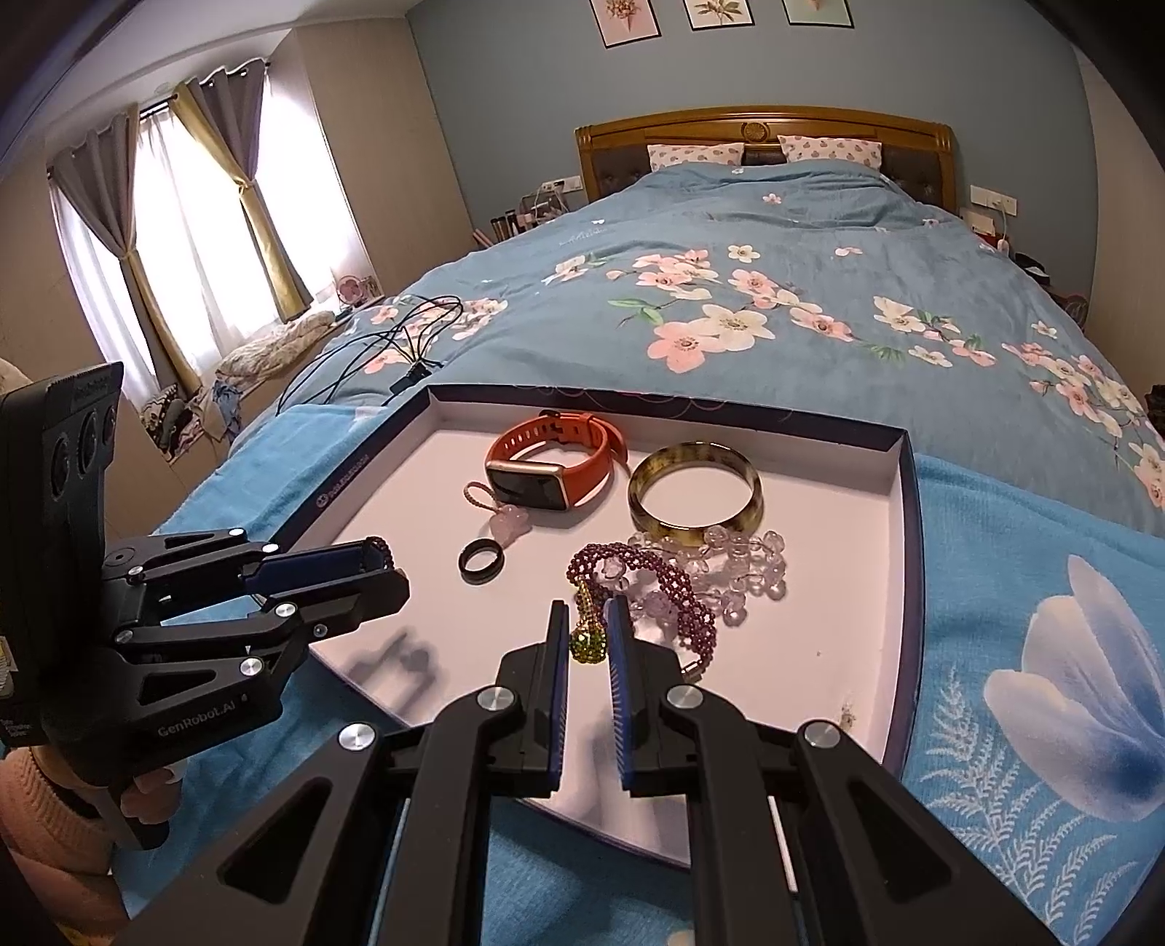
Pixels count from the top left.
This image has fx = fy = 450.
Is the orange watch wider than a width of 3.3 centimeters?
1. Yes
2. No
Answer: 1.
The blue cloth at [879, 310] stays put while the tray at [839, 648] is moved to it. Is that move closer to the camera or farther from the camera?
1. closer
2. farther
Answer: 2.
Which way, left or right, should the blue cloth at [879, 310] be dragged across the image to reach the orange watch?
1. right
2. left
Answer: 2.
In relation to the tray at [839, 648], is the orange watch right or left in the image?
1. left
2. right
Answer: 1.
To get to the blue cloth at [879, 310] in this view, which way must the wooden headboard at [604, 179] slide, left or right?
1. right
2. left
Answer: 1.
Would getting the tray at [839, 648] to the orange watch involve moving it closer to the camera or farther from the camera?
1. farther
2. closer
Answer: 1.
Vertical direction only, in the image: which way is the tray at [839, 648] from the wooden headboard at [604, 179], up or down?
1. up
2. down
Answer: 2.
